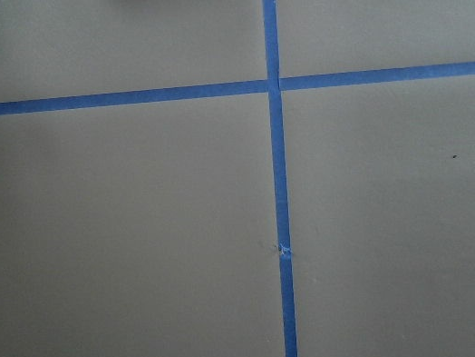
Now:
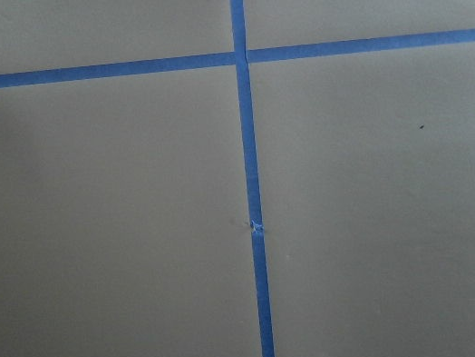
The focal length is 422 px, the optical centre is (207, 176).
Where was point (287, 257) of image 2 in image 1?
[314, 280]
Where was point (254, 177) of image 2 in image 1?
[283, 202]
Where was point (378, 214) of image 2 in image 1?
[406, 242]
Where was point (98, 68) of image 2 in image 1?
[135, 94]
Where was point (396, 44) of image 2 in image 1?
[430, 74]
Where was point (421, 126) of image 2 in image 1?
[454, 156]
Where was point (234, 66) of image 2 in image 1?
[266, 94]
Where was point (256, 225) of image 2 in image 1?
[284, 248]
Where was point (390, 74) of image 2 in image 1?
[423, 103]
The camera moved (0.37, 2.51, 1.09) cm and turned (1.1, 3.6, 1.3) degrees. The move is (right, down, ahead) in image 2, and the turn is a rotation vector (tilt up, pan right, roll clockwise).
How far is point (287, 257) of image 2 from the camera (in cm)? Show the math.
Match in image 1: (314, 280)
Lens distortion: small
Corrected for the turn = (314, 280) rotated by (-1.1, -3.6, -1.3) degrees = (289, 285)
Parallax in y = 285 - 257 = 28 px
Pixels from centre = 285 - 176 = 109 px
Depth = (focal length * move down - pixels from centre * move ahead) / parallax = (422 * 2.51 - 109 * 1.09) / 28 = (1059.22 - 118.81) / 28 = 940.41 / 28 = 33.6 cm
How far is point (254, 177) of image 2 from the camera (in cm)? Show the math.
Match in image 1: (283, 202)
Lens distortion: small
Corrected for the turn = (283, 202) rotated by (-1.1, -3.6, -1.3) degrees = (257, 208)
Parallax in y = 208 - 177 = 31 px
Pixels from centre = 208 - 176 = 32 px
Depth = (focal length * move down - pixels from centre * move ahead) / parallax = (422 * 2.51 - 32 * 1.09) / 31 = (1059.22 - 34.88) / 31 = 1024.34 / 31 = 33.0 cm
